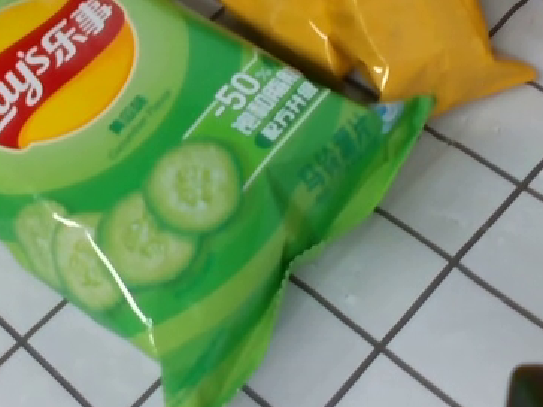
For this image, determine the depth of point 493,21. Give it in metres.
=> 0.370 m
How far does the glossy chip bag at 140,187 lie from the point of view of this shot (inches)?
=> 11.2 in
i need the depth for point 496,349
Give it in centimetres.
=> 30.2 cm
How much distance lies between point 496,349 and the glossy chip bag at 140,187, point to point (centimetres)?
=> 12.6 cm
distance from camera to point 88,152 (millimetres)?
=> 292 mm
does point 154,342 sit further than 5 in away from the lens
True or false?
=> true
